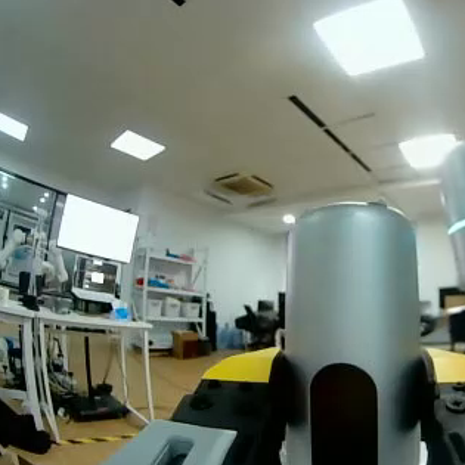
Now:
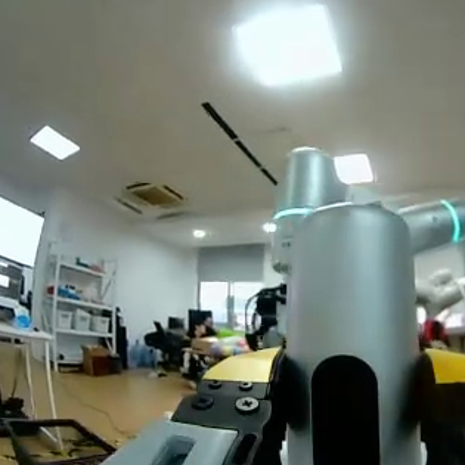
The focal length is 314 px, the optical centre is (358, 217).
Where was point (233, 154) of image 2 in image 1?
[323, 141]
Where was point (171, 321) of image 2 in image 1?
[261, 303]
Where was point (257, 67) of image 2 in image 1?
[340, 58]
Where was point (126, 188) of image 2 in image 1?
[214, 180]
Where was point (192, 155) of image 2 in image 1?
[281, 146]
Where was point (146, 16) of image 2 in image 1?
[221, 21]
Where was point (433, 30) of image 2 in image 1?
out of view
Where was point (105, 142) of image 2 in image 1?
[190, 141]
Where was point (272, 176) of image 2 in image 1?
[362, 161]
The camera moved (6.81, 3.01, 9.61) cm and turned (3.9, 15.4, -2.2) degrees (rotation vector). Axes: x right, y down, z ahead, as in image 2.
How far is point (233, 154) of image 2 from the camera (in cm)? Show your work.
In image 1: (323, 141)
Lens distortion: too large to triangulate
Depth by eye ≈ 303.1 cm
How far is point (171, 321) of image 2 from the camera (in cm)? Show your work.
In image 1: (261, 303)
Lens distortion: too large to triangulate
Depth by eye ≈ 470.6 cm
